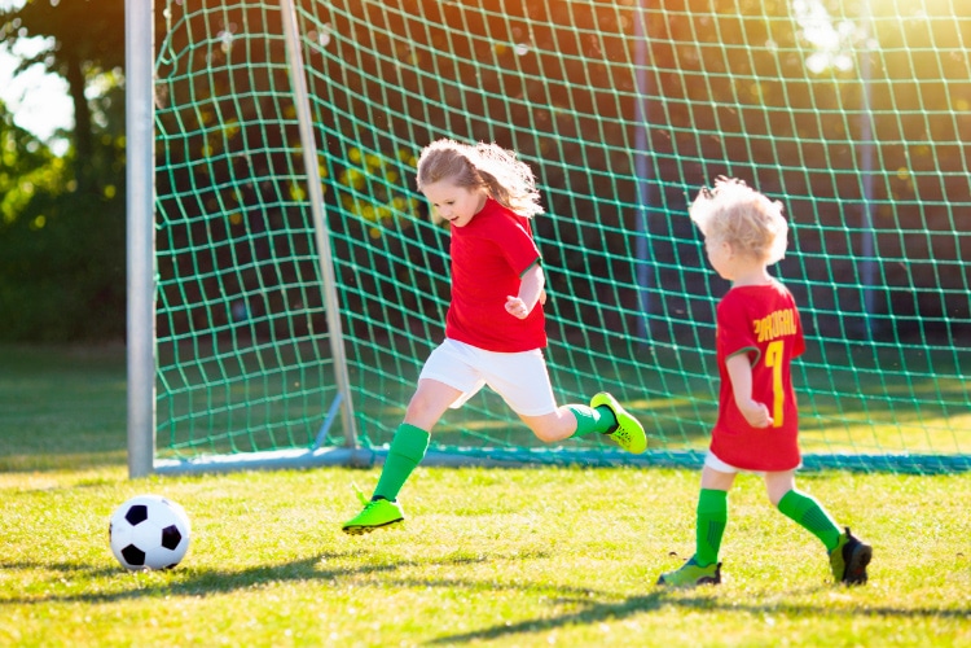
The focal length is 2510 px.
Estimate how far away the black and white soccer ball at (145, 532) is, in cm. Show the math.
Edges: (108, 532), (191, 532)
Actual span ≈ 22.7 cm
Apparent span = 191 - 108 = 83 px
Distance = focal length * actual span / apparent span = 2510 * 22.7 / 83 = 686.5 cm
